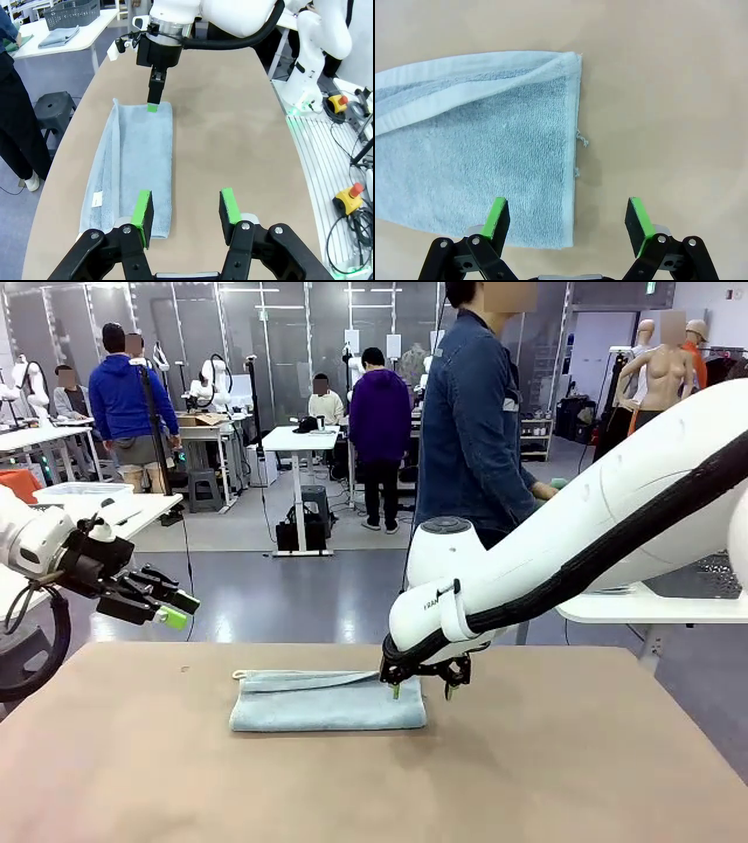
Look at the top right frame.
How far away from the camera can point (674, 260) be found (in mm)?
82

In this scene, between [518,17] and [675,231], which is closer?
[518,17]

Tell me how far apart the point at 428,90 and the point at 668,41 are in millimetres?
211

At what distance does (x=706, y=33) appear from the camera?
0.139 meters

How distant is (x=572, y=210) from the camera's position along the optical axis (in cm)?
17.7

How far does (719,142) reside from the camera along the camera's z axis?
0.525 feet

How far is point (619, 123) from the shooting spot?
16.2 cm

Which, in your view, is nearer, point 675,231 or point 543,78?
point 543,78

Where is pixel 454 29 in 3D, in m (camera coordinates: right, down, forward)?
(-0.095, -0.102, 0.149)

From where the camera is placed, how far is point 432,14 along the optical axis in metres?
0.145

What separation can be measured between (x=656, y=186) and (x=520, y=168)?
0.389 ft

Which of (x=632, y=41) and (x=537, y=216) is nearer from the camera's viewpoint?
(x=632, y=41)

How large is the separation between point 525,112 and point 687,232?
7.85 inches

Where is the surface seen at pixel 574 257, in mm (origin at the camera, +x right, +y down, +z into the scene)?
(12, 114, 194)

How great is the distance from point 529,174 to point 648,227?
0.106 meters

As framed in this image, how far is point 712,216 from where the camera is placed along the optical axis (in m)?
0.178

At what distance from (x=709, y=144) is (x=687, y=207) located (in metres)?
0.065

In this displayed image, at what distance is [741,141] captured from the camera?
0.520 feet

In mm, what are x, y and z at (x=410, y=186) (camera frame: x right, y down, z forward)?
(-164, 44, 185)

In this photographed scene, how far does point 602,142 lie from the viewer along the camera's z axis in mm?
166

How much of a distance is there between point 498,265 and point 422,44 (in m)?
0.195
